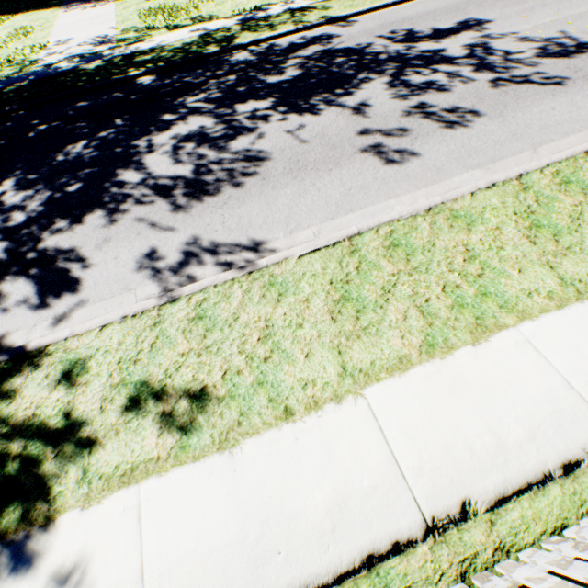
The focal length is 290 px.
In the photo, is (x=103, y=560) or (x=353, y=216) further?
(x=353, y=216)

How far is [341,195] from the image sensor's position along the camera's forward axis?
475 cm

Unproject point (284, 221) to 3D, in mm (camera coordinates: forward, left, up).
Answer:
(4566, 150, 1120)

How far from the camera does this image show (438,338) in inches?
122

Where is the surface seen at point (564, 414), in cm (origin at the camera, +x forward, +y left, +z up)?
(258, -237, -106)

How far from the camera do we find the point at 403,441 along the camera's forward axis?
8.59 feet

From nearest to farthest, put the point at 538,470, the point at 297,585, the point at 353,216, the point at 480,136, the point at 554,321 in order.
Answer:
the point at 297,585
the point at 538,470
the point at 554,321
the point at 353,216
the point at 480,136

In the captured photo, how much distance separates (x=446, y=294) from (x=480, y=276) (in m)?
0.50

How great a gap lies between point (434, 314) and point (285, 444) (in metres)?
2.07

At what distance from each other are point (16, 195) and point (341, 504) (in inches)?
312

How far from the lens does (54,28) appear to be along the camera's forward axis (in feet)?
46.4

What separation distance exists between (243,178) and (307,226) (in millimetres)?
1780

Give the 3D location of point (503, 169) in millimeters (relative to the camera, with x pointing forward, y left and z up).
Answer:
(4621, -3300, 1957)

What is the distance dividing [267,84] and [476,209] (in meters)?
6.27

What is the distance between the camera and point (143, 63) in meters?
9.26

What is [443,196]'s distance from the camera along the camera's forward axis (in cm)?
429

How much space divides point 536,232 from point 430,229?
1.25m

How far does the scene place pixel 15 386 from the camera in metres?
3.41

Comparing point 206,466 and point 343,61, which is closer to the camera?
point 206,466

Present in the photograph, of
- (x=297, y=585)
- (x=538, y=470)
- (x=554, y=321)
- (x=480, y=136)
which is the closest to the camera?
(x=297, y=585)

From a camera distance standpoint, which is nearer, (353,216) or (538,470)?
(538,470)

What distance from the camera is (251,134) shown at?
6.16 m

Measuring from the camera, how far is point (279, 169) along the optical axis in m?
5.34
